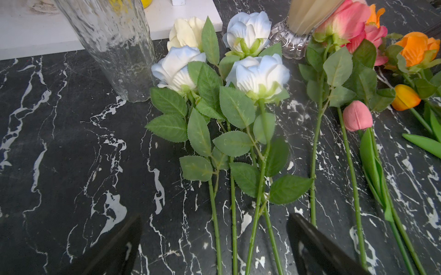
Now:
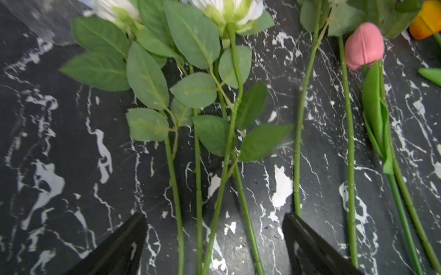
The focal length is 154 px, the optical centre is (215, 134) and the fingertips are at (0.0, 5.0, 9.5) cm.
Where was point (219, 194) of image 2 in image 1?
[252, 231]
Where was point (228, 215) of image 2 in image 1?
[258, 250]
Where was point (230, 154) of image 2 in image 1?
[261, 196]
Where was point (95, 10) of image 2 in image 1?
[167, 84]
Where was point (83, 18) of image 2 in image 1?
[157, 89]
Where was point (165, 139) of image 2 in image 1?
[209, 180]
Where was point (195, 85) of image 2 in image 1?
[233, 139]
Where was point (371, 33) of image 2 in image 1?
[361, 109]
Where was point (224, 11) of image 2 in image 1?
[259, 93]
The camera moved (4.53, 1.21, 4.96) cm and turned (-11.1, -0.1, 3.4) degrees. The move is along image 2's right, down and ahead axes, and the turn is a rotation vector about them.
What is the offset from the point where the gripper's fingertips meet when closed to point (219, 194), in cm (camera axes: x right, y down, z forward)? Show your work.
Same point in image 1: (252, 231)
Lens distortion: small
Corrected for the turn = (252, 231) rotated by (11.1, 0.1, -3.4) degrees = (253, 191)
Disparity in x = 253 - 219 = 34 px
Pixels from centre = 253 - 215 = 38 px
Depth = (focal length * move right - pixels from centre * move ahead) / disparity = (154 * 4.53 - 38 * 4.96) / 34 = (697.62 - 188.48) / 34 = 509.14 / 34 = 15.0 cm
Right of the camera ≈ 0.3 cm
Down from the camera ≈ 5.5 cm
From the fingertips = (right, down, depth) - fingertips = (0.3, 5.5, 15.0) - (0.0, 5.0, 9.5) = (0.3, 0.5, 5.5) cm
Between the fingers? no
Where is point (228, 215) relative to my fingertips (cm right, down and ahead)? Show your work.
Same point in image 1: (258, 250)
Lens distortion: small
Corrected for the turn = (258, 250) rotated by (11.1, 0.1, -3.4) degrees = (259, 206)
Disparity in x = 259 - 228 = 31 px
Pixels from centre = 259 - 215 = 44 px
Depth = (focal length * move right - pixels from centre * move ahead) / disparity = (154 * 4.53 - 44 * 4.96) / 31 = (697.62 - 218.24) / 31 = 479.38 / 31 = 15.5 cm
Right of the camera ≈ 1.3 cm
Down from the camera ≈ 7.7 cm
From the fingertips = (right, down, depth) - fingertips = (1.3, 7.7, 15.5) - (0.0, 5.0, 9.5) = (1.3, 2.7, 6.0) cm
Between the fingers? no
